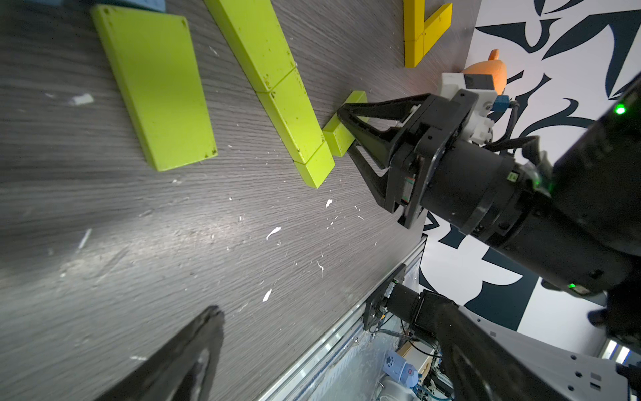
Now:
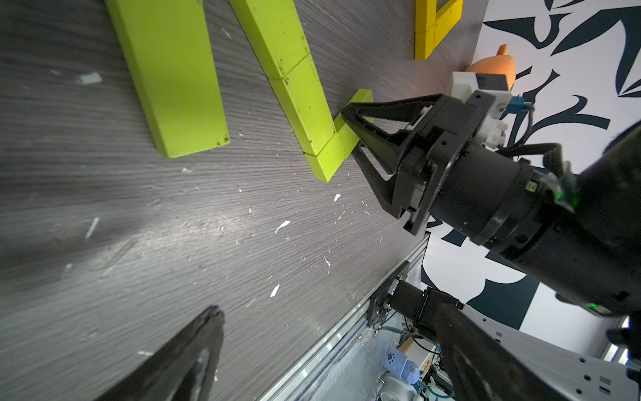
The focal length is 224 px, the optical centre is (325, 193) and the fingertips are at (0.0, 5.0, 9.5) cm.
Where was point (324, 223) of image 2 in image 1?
[316, 228]
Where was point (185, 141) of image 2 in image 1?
[174, 155]
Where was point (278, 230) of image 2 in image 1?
[269, 236]
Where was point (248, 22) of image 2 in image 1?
[234, 41]
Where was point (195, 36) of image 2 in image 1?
[182, 57]
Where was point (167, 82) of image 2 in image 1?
[156, 98]
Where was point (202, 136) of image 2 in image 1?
[190, 149]
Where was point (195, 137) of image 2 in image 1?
[183, 150]
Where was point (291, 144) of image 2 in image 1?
[281, 153]
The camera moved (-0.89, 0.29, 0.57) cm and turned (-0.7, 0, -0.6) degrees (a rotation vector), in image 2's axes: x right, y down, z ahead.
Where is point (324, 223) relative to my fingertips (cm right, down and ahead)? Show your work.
In image 1: (316, 228)
Lens distortion: small
With the camera's turn undone = (316, 228) rotated by (0.7, 0, 0.6) degrees = (316, 225)
Shift in x = 316 − 324 = -8 px, too small to triangulate
Depth ≈ 23.6 cm
Right of the camera ≈ -0.1 cm
Down from the camera ≈ 3.0 cm
From the fingertips = (right, down, depth) − fingertips = (-0.1, 3.0, 23.6) − (0.0, 5.0, 9.5) = (-0.1, -2.0, 14.1) cm
Between the fingers? no
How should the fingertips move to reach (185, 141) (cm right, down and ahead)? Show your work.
In image 1: (174, 155)
Lens distortion: small
With the camera's turn undone = (174, 155) rotated by (0.7, 0, 0.6) degrees = (174, 151)
Shift in x = 174 − 185 = -11 px
Pixels from centre = 174 − 325 = -151 px
Depth = (focal length × move right − pixels from centre × move ahead) / shift = (224 × (-0.89) − (-151) × 0.57) / (-11) = (-199.36 − (-86.07)) / (-11) = -113.29 / (-11) = 10.3 cm
Right of the camera ≈ -6.5 cm
Down from the camera ≈ -2.2 cm
From the fingertips = (right, down, depth) − fingertips = (-6.5, -2.2, 10.3) − (0.0, 5.0, 9.5) = (-6.5, -7.2, 0.8) cm
Between the fingers? no
